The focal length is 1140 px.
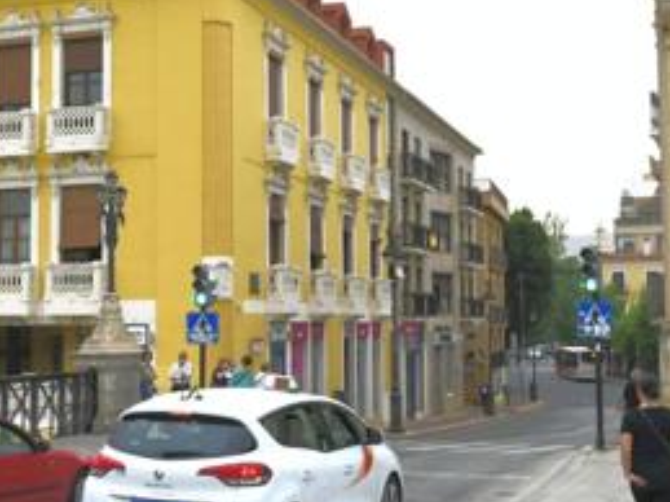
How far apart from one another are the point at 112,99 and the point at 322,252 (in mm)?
8946

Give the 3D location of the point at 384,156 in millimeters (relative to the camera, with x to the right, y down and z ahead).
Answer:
(1880, -3592, 43459)

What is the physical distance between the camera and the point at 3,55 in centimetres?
3185

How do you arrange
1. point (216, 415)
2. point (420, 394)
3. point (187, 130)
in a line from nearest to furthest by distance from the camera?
point (216, 415), point (187, 130), point (420, 394)

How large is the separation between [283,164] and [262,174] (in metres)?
0.99

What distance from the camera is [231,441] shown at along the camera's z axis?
9511 millimetres

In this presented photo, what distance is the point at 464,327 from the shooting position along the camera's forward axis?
57.3 metres

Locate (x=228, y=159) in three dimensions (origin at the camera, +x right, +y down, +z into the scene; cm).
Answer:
(-265, -235, 2958)

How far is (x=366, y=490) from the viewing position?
1121 cm

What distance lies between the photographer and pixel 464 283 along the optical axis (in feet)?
191

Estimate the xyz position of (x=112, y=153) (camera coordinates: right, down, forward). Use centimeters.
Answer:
(-563, -251, 3023)

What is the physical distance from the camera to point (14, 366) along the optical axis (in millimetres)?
32018

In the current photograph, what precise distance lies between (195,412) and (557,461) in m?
11.1

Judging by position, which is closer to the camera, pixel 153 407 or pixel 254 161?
pixel 153 407

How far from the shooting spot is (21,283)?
30464 mm

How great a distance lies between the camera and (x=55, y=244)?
30629 mm

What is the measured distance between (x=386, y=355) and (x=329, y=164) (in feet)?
31.4

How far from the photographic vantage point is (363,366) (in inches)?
1599

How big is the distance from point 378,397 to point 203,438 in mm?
32938

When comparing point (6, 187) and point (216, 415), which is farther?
point (6, 187)

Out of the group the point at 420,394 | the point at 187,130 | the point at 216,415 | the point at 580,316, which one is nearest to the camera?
the point at 216,415

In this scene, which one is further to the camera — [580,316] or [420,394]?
[420,394]

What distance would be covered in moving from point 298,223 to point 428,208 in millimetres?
17409
